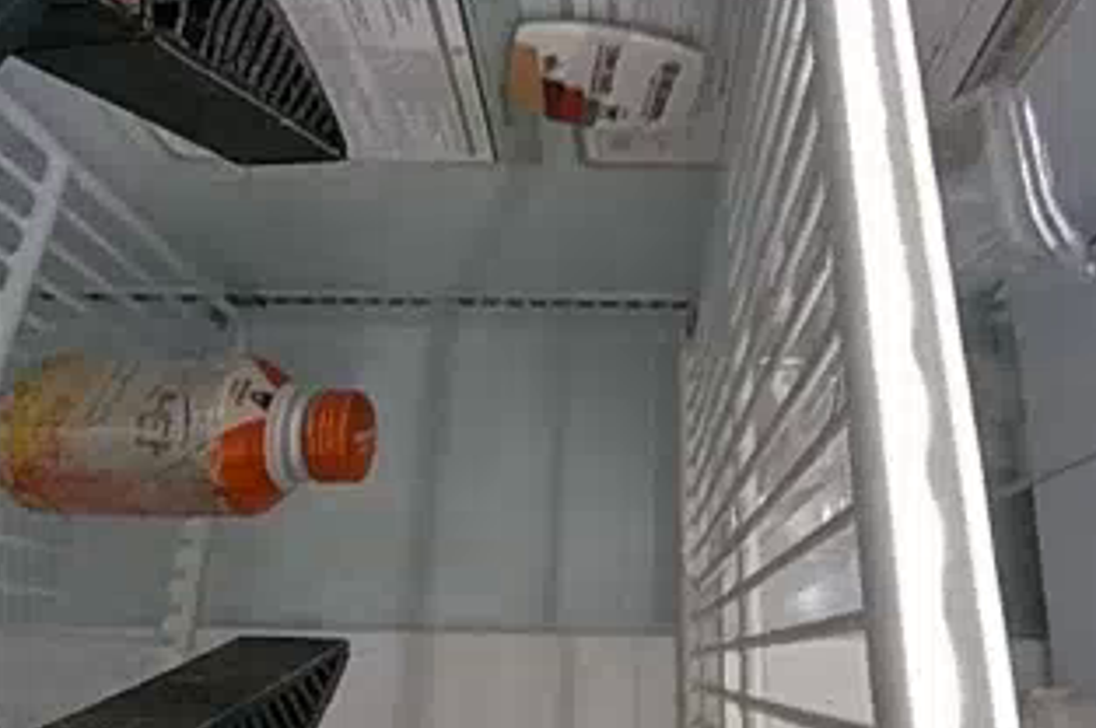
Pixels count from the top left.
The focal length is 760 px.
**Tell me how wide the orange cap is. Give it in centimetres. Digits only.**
3.0

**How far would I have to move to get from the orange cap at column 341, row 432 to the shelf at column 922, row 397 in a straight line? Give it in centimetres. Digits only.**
24.6

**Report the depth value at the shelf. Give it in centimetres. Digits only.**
9.9

